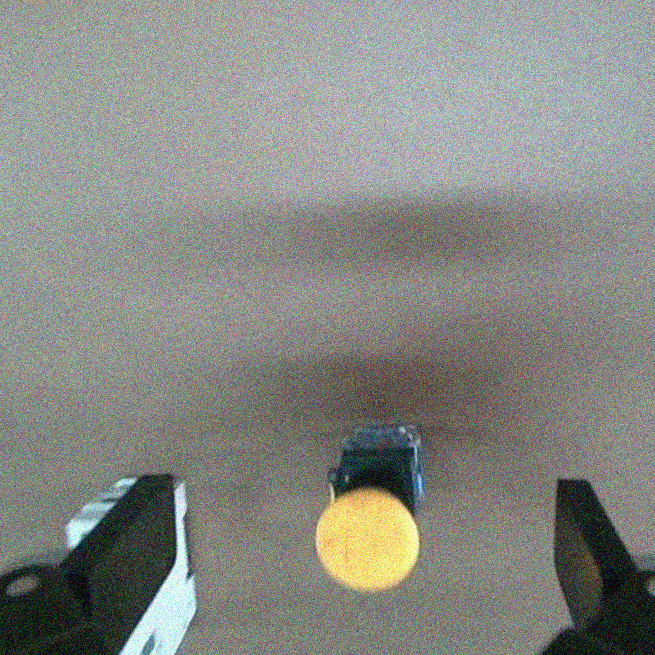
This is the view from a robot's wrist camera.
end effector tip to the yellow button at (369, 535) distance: 8.5 centimeters.
